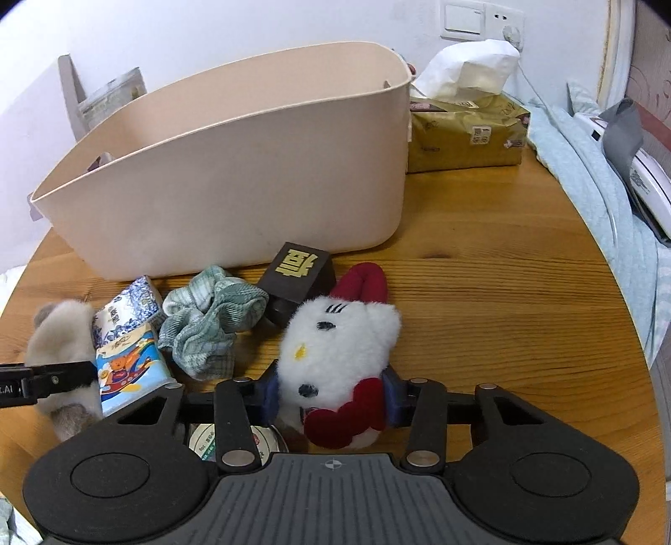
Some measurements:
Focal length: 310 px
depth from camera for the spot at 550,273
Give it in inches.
~7.5 in
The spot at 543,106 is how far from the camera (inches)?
~13.4 in
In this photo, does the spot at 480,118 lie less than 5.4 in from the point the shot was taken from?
Nope
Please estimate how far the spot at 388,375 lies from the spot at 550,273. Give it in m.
~0.167 m
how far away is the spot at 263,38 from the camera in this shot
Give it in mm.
~425 mm
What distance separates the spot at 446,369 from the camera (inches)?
~6.5 in
